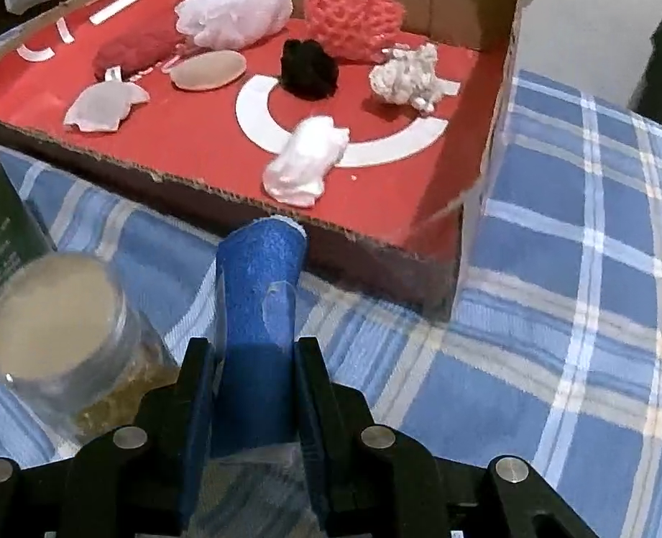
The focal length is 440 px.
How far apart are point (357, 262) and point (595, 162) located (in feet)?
0.626

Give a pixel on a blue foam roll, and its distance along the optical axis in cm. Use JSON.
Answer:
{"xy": [257, 313], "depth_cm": 12.1}

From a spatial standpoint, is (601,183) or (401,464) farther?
(601,183)

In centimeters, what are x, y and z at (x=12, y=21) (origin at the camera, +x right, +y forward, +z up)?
(-99.2, 98.6, 80.1)

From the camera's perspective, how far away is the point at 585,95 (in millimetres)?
296

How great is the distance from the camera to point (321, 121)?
0.217 m

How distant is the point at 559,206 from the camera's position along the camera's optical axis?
0.709 ft

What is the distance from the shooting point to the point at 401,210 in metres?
0.208

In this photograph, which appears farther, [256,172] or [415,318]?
[256,172]

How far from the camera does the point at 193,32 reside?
0.971ft

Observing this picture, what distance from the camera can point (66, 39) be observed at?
0.987 feet

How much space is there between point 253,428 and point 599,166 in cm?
25.3

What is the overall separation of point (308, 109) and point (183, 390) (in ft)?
0.706

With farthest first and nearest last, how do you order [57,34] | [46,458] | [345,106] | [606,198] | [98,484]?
[57,34], [345,106], [606,198], [46,458], [98,484]

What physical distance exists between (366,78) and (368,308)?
0.191 m

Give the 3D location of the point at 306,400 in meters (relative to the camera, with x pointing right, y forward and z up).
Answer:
(-0.005, 0.095, -0.029)

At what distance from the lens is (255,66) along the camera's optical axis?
303 mm

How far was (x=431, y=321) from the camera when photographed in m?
0.172
